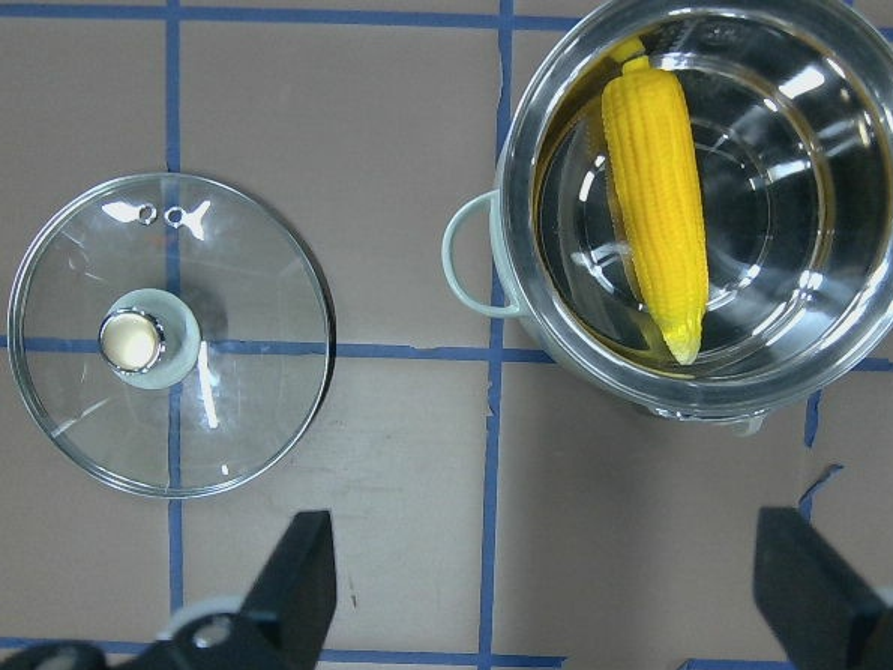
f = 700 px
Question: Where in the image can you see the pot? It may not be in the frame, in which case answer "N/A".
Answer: 511,241

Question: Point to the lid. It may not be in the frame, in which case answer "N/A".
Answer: 170,353

